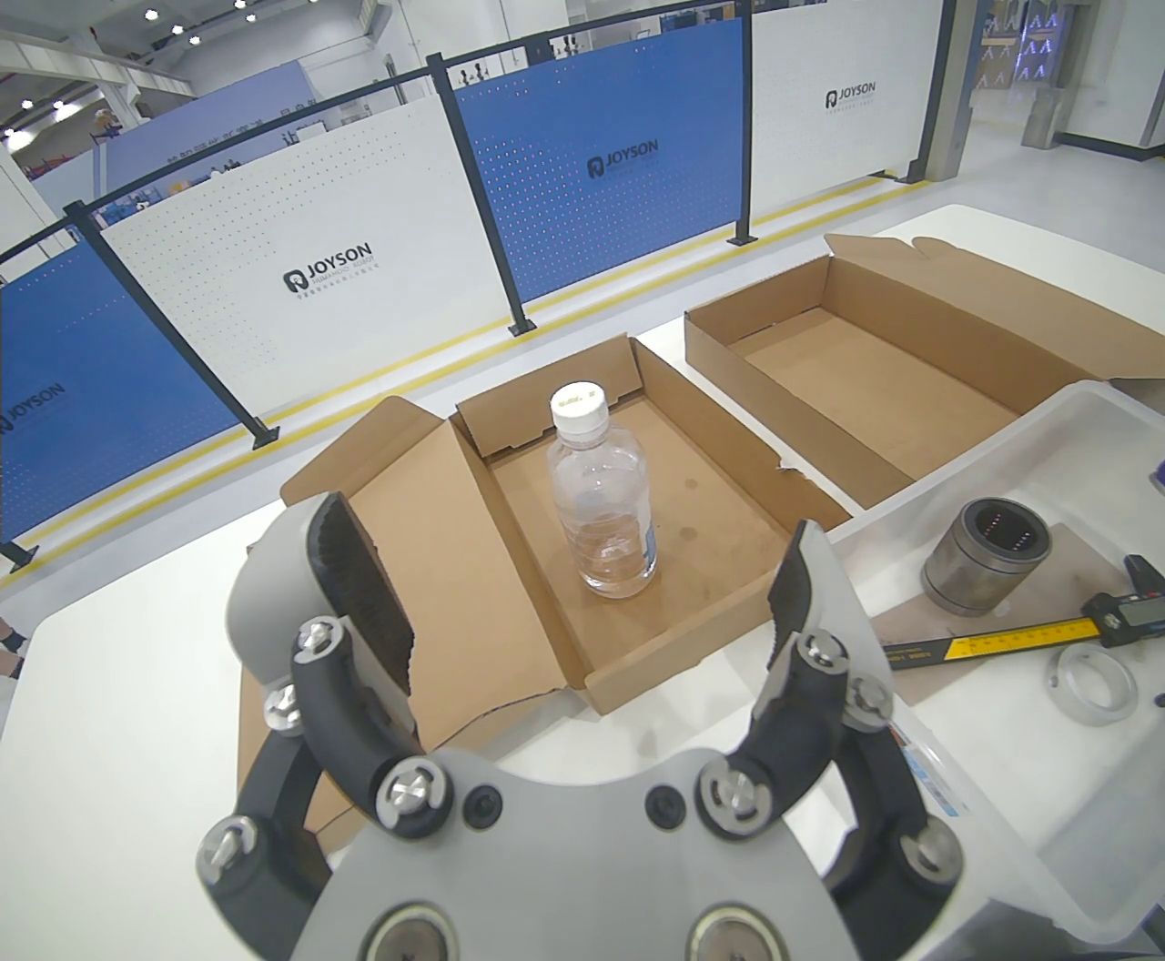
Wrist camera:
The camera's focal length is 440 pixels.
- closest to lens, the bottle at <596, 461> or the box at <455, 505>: bottle
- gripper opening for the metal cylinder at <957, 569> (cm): 5.3
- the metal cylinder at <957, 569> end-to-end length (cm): 8.3
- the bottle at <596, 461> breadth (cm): 5.8
